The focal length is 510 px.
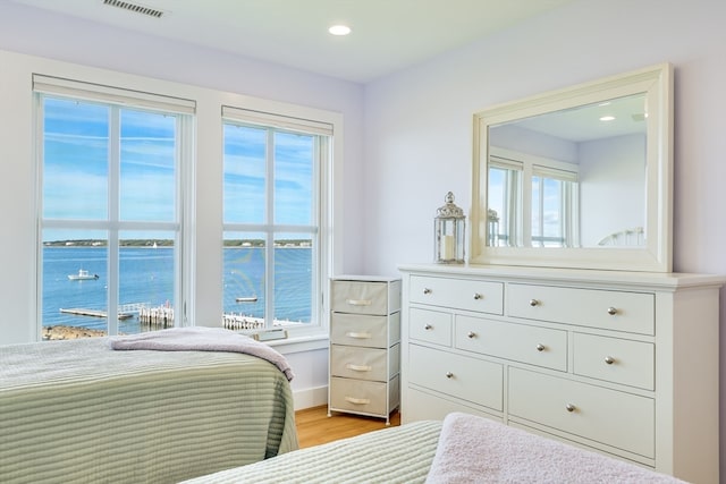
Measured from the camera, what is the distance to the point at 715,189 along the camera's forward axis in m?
2.18

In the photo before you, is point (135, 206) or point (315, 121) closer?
point (135, 206)

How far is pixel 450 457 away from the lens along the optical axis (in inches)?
44.7

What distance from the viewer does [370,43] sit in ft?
10.9

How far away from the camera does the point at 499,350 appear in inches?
99.1

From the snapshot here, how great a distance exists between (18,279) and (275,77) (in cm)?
207

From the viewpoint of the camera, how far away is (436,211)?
11.6ft

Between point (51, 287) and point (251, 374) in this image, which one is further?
point (51, 287)

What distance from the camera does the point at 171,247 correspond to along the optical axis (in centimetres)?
339

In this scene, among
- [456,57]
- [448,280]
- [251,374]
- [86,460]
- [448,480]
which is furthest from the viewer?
[456,57]

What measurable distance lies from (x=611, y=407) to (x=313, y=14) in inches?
97.2

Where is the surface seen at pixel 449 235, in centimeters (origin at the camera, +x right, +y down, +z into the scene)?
(56, -4, 329)

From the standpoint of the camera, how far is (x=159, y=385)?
6.26ft

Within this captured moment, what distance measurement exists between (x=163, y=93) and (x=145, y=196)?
0.66 metres

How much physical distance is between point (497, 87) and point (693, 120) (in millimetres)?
1146

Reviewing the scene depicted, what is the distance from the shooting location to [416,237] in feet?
12.1

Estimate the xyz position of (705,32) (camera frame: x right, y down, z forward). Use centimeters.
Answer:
(148, -91, 223)

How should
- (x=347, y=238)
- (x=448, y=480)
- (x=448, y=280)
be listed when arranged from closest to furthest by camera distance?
(x=448, y=480)
(x=448, y=280)
(x=347, y=238)

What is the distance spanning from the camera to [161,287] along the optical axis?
3.34 meters

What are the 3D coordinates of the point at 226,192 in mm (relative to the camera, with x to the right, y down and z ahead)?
(-954, -348, 3590)

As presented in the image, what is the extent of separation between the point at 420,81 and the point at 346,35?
0.72 meters

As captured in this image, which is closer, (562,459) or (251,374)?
(562,459)

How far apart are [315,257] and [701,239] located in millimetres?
2573
